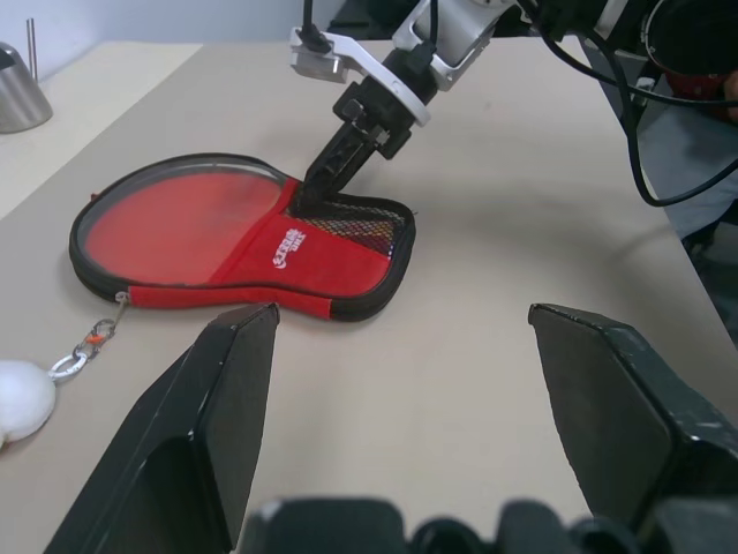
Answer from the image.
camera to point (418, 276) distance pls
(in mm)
323 millimeters.

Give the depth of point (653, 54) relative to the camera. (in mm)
268 millimeters.

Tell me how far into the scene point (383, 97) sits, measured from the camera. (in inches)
12.0 inches.

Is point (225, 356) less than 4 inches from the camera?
Yes.

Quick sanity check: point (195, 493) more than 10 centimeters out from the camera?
No.

